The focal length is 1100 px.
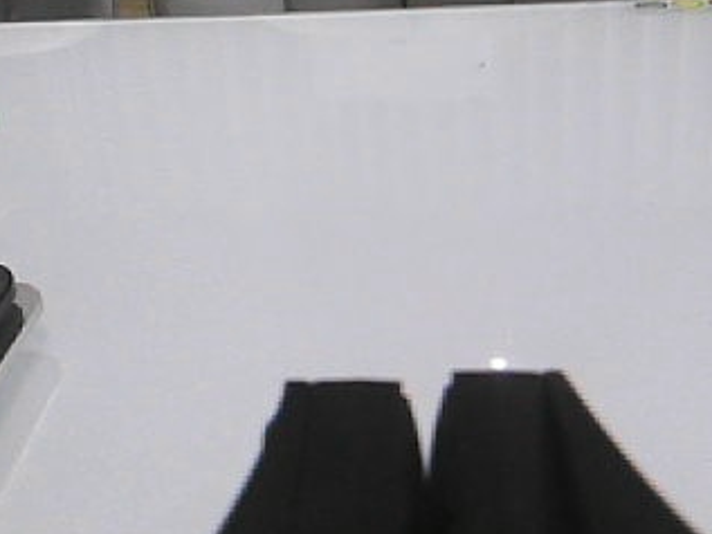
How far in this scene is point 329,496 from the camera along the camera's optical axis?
9.1 cm

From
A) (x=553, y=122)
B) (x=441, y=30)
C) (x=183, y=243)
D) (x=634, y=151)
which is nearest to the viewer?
(x=183, y=243)

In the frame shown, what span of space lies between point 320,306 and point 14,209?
0.198 m

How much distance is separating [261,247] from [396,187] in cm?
8.9

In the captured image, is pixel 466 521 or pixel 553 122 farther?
pixel 553 122

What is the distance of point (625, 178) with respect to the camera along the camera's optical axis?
0.581 m

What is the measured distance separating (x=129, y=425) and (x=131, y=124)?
304 millimetres

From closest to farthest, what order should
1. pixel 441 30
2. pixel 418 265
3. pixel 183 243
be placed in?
pixel 418 265 → pixel 183 243 → pixel 441 30

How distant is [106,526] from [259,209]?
227 millimetres

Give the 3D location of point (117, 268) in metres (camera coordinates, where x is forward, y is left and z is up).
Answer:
(0.533, 0.113, 0.000)

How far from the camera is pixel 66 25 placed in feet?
2.852

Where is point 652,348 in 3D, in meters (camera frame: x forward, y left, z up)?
(0.448, -0.120, -0.033)

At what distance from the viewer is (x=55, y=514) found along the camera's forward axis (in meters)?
0.388

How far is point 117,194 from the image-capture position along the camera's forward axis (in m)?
0.601

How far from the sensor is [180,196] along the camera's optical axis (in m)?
0.596

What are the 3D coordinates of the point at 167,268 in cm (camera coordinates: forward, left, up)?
(53.0, 8.9, 0.0)

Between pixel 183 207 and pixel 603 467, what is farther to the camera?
pixel 183 207

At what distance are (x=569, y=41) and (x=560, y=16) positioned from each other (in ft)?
0.184

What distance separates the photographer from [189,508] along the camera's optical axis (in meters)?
0.386

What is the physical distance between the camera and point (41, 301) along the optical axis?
472 millimetres

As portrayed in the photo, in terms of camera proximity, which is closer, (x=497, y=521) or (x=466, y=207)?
(x=497, y=521)

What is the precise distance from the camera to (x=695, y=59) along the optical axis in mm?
722

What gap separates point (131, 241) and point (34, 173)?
11.1 cm
